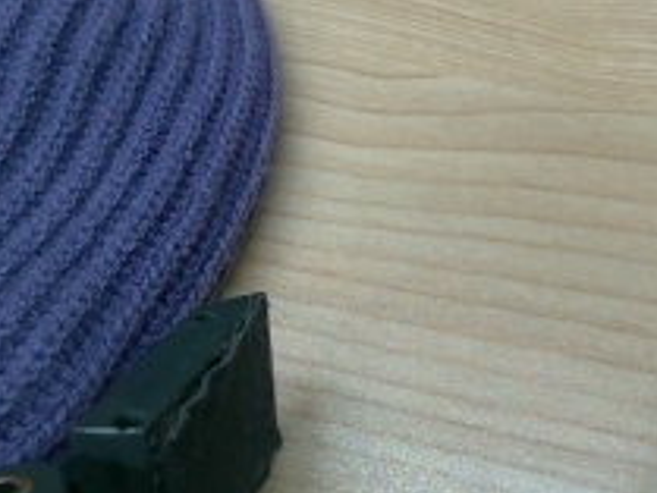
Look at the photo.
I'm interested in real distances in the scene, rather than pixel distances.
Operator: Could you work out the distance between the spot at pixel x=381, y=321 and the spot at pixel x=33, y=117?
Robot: The straight-line distance between the spot at pixel x=381, y=321 and the spot at pixel x=33, y=117 is 6.3 centimeters.
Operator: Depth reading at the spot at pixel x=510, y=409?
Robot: Relative to the camera, the spot at pixel x=510, y=409 sits at a depth of 10.2 centimeters.
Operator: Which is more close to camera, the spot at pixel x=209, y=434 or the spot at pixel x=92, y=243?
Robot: Depth-wise, of the spot at pixel x=209, y=434 and the spot at pixel x=92, y=243, the nearer is the spot at pixel x=209, y=434.
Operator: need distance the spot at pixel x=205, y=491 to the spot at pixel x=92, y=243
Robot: The segment joining the spot at pixel x=205, y=491 and the spot at pixel x=92, y=243 has a length of 4.6 centimeters.
